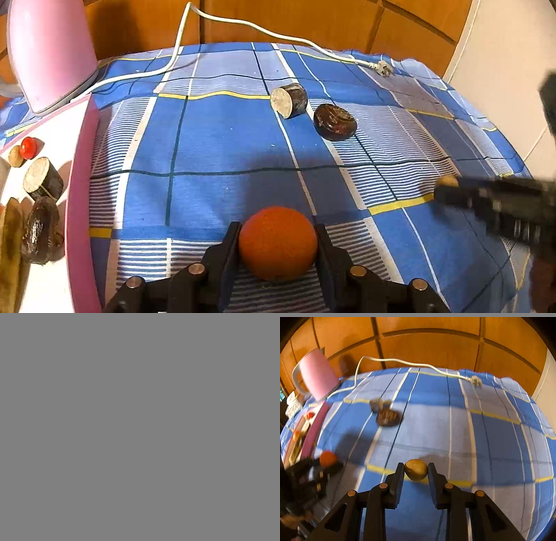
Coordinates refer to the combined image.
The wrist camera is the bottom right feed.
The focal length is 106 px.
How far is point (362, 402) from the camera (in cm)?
24.7
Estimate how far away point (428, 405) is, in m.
0.219
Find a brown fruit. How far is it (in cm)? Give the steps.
Position in the image: (416, 469)
Endpoints: (416, 458), (416, 481)
Size in the image = 481 - 458 = 23 px
Actual size ≈ 2.5 cm
Depth = focal length * actual size / size in the image = 106 * 2.5 / 23 = 11.5 cm
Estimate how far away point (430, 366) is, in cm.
29.9
